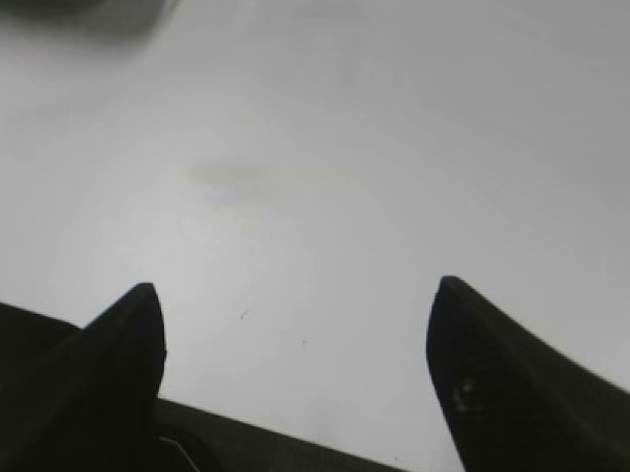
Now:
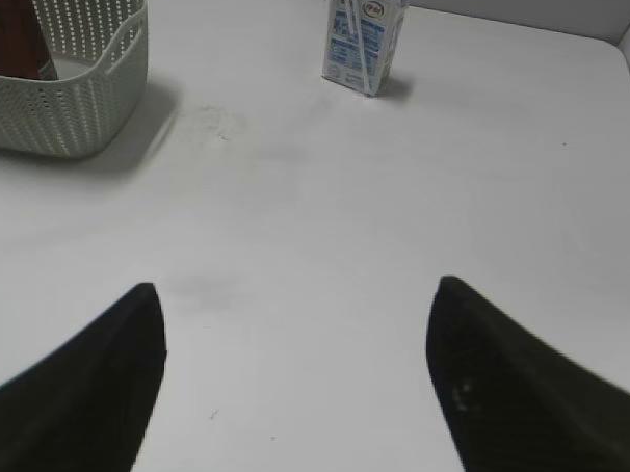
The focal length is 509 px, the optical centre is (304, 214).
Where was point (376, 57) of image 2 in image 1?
out of view
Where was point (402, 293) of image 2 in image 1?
[452, 187]
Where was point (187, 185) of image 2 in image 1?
[207, 45]
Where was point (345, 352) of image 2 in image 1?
[383, 252]
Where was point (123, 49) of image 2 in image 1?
out of view
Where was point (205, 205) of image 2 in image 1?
[228, 71]
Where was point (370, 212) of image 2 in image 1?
[422, 86]
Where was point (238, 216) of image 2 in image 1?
[267, 87]
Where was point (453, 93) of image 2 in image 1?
out of view
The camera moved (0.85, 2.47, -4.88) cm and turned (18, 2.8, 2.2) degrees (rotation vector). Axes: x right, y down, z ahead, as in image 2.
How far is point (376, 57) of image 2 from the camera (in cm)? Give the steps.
Match in image 1: out of view, so can't triangulate
Estimated depth ≈ 47.6 cm
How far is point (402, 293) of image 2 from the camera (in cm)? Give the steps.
Match in image 1: (452, 187)
Lens distortion: small
Without the rotation = (452, 187) rotated by (-18, -2.8, -2.2) degrees = (431, 344)
Parallax in y = 344 - 293 = 51 px
Pixels from centre = 344 - 214 = 130 px
Depth = (focal length · move down - pixels from centre · move ahead) / parallax = (509 · 2.47 - 130 · (-4.88)) / 51 = (1257.23 - (-634.4)) / 51 = 1891.63 / 51 = 37.1 cm
